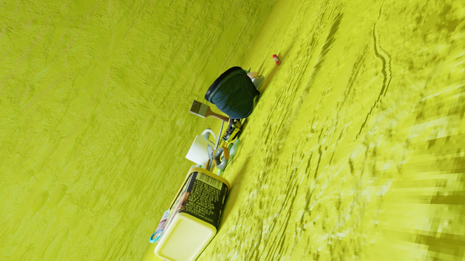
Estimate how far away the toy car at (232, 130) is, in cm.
82.7
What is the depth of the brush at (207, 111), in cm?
95.6
